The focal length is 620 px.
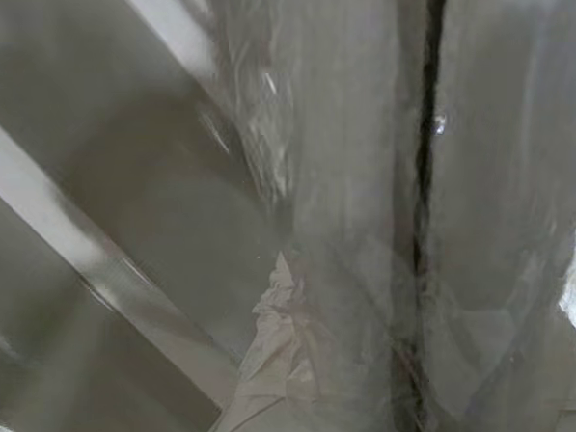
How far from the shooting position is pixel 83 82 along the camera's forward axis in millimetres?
331

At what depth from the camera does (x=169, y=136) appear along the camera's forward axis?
33.6cm

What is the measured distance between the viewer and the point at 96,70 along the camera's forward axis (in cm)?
32.7

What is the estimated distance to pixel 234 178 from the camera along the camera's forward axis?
13.48 inches

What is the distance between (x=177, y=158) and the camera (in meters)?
0.340

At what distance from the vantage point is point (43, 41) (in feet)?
1.060

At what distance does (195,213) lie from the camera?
353mm

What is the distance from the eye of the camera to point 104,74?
0.328 metres
